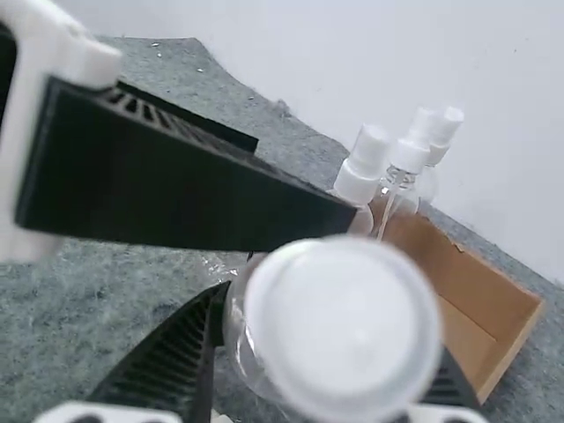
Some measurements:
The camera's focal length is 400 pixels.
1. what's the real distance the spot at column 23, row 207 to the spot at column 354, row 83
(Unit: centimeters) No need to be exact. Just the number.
58
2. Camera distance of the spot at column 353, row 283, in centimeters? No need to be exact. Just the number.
8
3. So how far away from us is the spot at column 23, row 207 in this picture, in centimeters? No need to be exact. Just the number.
7
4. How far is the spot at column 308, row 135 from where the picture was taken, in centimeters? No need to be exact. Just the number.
65
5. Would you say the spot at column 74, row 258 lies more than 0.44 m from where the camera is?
No
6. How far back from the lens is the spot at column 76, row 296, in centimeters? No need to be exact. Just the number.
23
